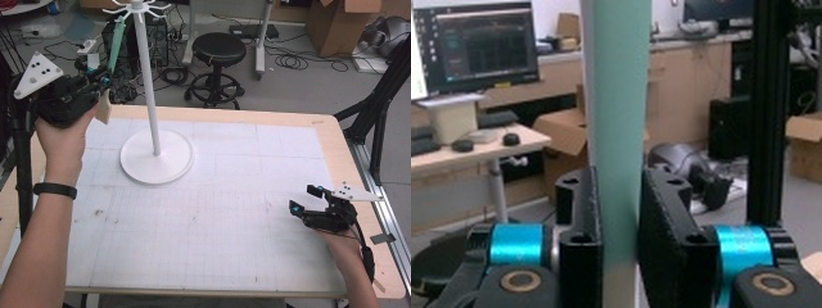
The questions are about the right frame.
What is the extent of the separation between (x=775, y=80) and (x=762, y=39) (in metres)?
0.13

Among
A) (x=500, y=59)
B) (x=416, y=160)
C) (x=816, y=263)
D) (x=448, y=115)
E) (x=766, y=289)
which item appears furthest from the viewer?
(x=500, y=59)

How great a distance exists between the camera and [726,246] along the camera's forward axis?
0.268 ft

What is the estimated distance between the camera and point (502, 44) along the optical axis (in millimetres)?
1870

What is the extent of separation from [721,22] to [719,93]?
623 mm

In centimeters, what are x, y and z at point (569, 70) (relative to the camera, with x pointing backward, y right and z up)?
(-285.1, -29.2, 50.3)

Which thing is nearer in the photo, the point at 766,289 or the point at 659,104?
the point at 766,289

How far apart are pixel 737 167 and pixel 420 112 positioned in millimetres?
1909

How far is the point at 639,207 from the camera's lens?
102 mm

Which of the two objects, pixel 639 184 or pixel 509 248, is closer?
pixel 509 248

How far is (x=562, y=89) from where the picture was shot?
2.85 metres

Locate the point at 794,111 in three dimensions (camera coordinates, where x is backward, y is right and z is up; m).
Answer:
(-3.722, 1.349, 0.320)

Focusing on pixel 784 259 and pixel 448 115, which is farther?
pixel 448 115

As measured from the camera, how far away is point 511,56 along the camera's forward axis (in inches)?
74.86

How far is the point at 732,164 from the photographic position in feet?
10.03

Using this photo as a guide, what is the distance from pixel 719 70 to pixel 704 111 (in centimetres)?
32.2

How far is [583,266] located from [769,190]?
1.57 meters

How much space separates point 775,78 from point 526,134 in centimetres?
85.1

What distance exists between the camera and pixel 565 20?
10.224 feet

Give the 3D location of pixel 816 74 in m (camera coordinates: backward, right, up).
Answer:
(-3.627, 1.462, 0.578)

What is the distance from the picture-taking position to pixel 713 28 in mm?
3654

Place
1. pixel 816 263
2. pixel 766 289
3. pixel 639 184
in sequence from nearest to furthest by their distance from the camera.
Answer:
pixel 766 289
pixel 639 184
pixel 816 263

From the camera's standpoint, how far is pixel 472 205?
1942 mm
